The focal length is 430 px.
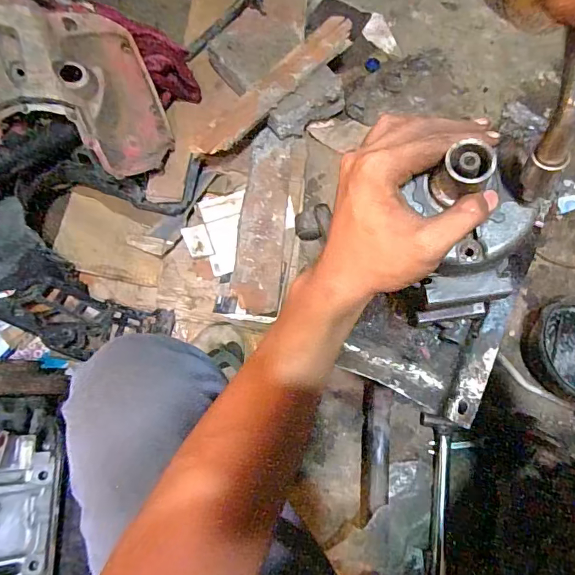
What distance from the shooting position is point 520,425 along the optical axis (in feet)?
2.24

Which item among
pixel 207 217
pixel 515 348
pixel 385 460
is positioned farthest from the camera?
pixel 207 217

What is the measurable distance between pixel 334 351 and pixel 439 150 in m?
0.15

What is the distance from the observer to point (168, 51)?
86.7 centimetres

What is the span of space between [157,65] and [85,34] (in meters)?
0.13

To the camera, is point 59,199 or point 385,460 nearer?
point 385,460

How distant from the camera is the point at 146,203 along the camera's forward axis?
0.89 meters

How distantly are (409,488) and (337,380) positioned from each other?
0.21 meters

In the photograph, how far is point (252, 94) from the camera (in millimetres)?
846

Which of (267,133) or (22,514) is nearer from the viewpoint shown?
(22,514)

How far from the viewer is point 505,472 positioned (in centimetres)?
65.5

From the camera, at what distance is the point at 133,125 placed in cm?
86.7

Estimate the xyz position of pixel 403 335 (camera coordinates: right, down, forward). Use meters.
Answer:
(0.112, 0.046, 0.401)

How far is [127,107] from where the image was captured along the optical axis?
850 mm

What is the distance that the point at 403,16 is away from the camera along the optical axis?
3.262 ft

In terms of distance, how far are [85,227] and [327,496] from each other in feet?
2.12

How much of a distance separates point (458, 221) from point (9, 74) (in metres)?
0.81

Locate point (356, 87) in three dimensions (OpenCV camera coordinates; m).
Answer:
(0.150, -0.428, 0.920)

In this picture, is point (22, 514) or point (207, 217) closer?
point (22, 514)

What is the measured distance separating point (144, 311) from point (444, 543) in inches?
25.70

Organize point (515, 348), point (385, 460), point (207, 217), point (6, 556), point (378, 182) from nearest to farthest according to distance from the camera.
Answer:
point (378, 182), point (6, 556), point (385, 460), point (515, 348), point (207, 217)

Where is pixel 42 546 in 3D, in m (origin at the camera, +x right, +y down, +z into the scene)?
(-0.279, 0.298, 0.517)

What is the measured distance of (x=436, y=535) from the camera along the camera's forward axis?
0.67 meters
